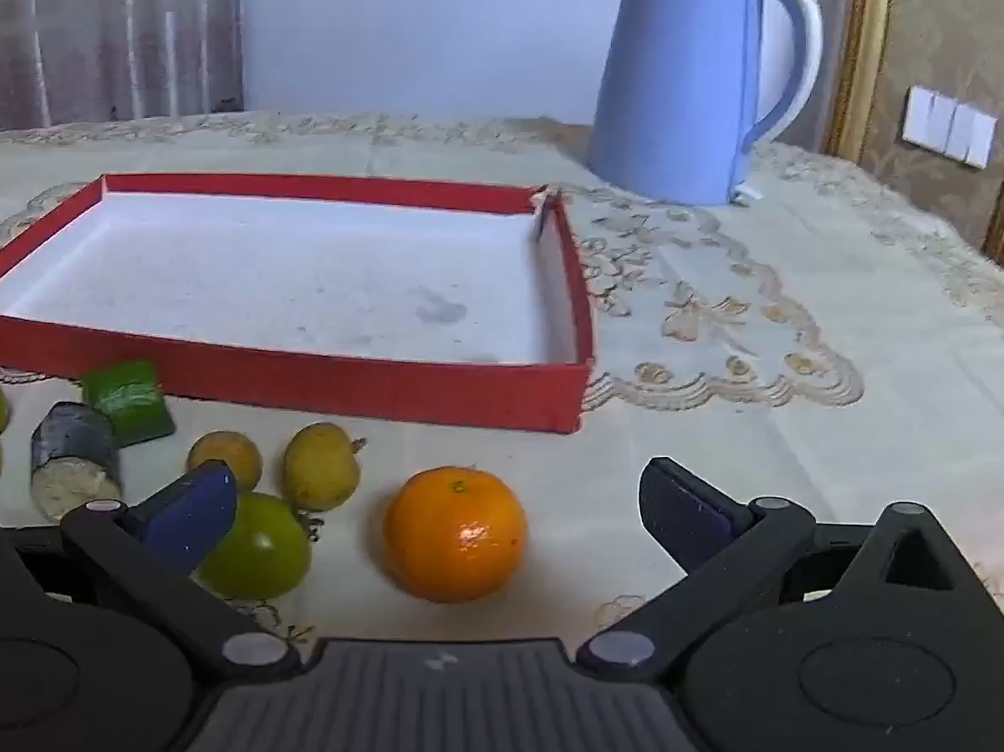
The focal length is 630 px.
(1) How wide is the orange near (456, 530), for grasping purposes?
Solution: 4.1 cm
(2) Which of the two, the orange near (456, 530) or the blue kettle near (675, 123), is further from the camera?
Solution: the blue kettle
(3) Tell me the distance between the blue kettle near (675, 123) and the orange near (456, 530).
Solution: 42.4 cm
